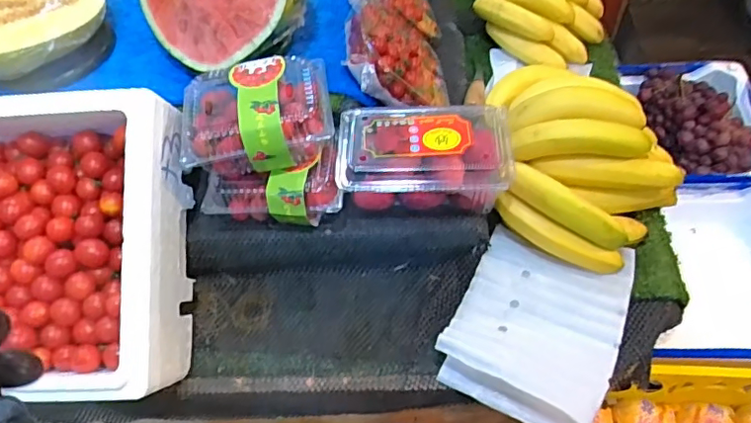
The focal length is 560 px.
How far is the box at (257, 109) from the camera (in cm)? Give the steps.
Endpoints: (181, 122), (333, 122)
Physical span ≈ 15.7 cm
Apparent span = 333 - 181 = 152 px
Depth = focal length * physical span / apparent span = 560 * 15.7 / 152 = 57.8 cm
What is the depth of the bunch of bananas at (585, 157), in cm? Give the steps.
Endpoints: (585, 75), (585, 269)
Physical span ≈ 21.7 cm
Apparent span = 269 - 75 = 194 px
Depth = focal length * physical span / apparent span = 560 * 21.7 / 194 = 62.6 cm
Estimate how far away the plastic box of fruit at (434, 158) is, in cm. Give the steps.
Endpoints: (335, 161), (513, 162)
Physical span ≈ 19.0 cm
Apparent span = sqrt((513 - 335)^2 + (162 - 161)^2) = 178 px
Depth = focal length * physical span / apparent span = 560 * 19.0 / 178 = 59.8 cm
